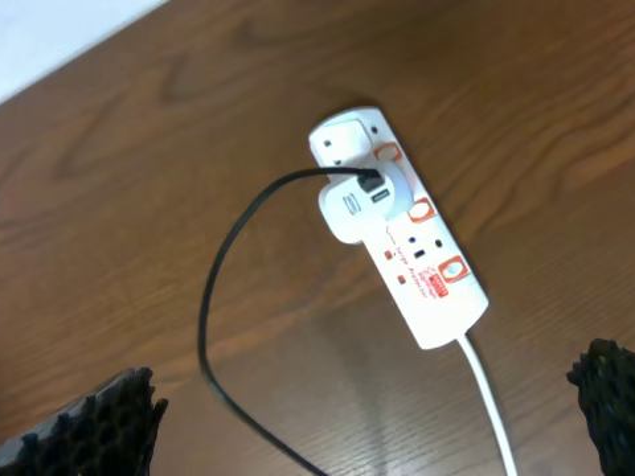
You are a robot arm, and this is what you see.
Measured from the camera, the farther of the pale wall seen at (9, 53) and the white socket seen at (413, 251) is the pale wall.
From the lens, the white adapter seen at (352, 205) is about 12.7 in away.
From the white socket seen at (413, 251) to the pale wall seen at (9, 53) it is 16.7 in.
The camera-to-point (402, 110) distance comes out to 15.0 in.
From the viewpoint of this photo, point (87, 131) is 17.7 in away.
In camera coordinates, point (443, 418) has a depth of 13.7 in.
